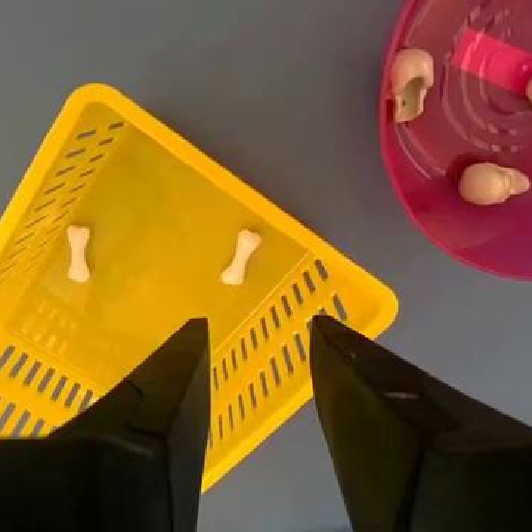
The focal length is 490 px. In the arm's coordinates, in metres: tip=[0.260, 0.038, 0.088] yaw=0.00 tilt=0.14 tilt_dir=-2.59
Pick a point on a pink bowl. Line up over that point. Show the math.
Pink bowl: at (510, 135)
Spot straight below the gripper: (270, 214)
Gap right in the picture ≈ 0.084 m
Gap up in the picture ≈ 0.032 m
Picture right, in the arm's axes = (cos(yaw), sin(yaw)) = (cos(0.00), sin(0.00)) = (1.000, 0.000)
Picture up, in the arm's axes = (-sin(yaw), cos(yaw)) = (0.000, 1.000)
Move = gap right * picture right + gap up * picture up = 0.084 * (1.000, 0.000) + 0.032 * (0.000, 1.000) = (0.084, 0.032) m
New position = tip + move = (0.260, 0.038) + (0.084, 0.032) = (0.344, 0.070) m
Length of the move = sqrt(0.084^2 + 0.032^2) = 0.090 m
Lined up already (within 0.02 m)? 0.090 >= 0.02, so no
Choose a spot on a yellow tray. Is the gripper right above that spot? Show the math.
Yellow tray: at (172, 281)
Spot straight below the gripper: (270, 214)
Gap right in the picture ≈ -0.041 m
Gap up in the picture ≈ -0.031 m
Picture right, in the arm's axes = (cos(yaw), sin(yaw)) = (cos(0.00), sin(0.00)) = (1.000, 0.000)
Picture up, in the arm's axes = (-sin(yaw), cos(yaw)) = (0.000, 1.000)
Move = gap right * picture right + gap up * picture up = -0.041 * (1.000, 0.000) + (-0.031) * (0.000, 1.000) = (-0.041, -0.031) m
New position = tip + move = (0.260, 0.038) + (-0.041, -0.031) = (0.219, 0.007) m
Length of the move = sqrt((-0.041)^2 + (-0.031)^2) = 0.051 m
Lined up (within 0.02 m)? 0.051 >= 0.02, so no
